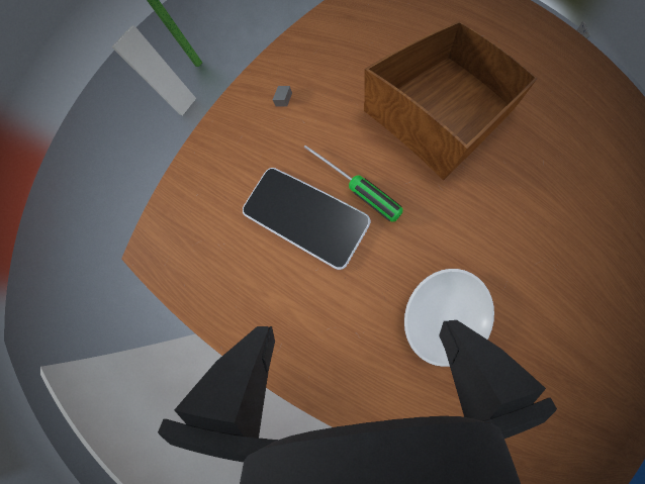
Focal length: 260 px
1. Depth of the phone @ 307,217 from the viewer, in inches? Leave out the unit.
11.7
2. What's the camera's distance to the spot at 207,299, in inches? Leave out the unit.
12.0
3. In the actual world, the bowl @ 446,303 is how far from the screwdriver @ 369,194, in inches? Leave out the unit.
6.0
